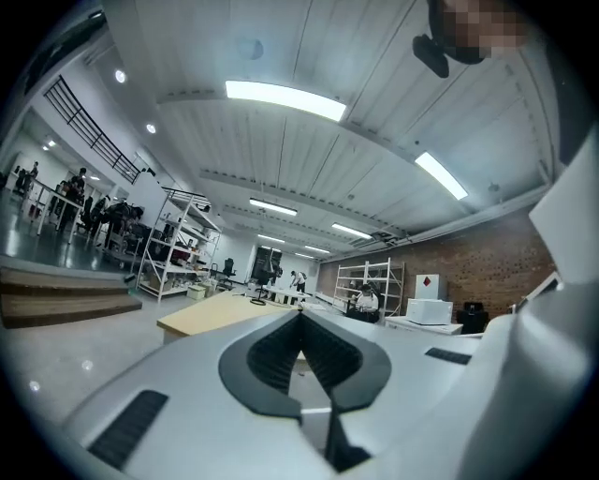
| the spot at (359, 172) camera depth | 2.3m |
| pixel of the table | (211, 314) |
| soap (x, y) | No soap in view |
